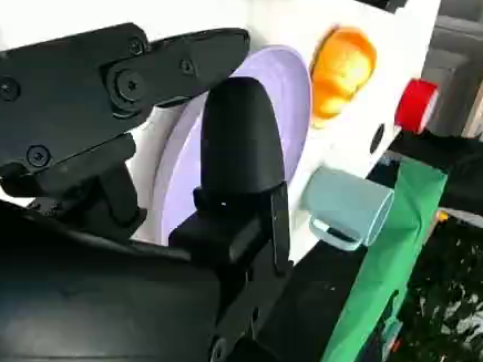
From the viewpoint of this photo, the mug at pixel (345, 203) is 54 cm away.
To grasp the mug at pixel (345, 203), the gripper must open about 11 cm.
